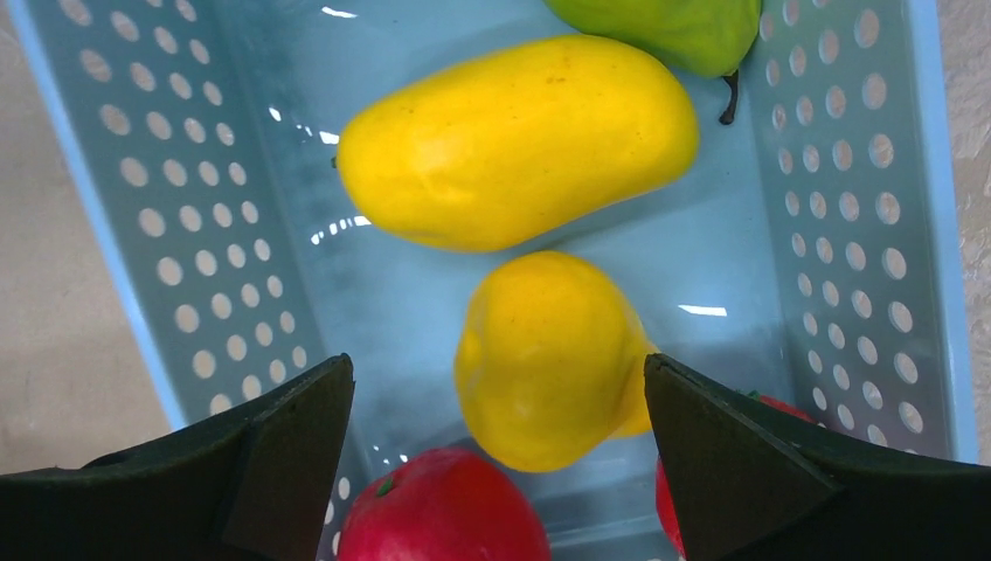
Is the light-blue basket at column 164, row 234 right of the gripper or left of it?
Left

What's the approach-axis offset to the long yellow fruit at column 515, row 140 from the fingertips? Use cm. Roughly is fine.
5 cm

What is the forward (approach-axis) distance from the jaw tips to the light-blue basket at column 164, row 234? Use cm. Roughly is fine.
3 cm

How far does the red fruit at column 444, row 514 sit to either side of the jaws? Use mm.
18 mm to the left

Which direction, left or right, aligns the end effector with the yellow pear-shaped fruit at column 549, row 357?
Right

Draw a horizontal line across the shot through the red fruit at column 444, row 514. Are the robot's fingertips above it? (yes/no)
Yes

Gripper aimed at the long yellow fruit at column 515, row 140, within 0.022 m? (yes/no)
No

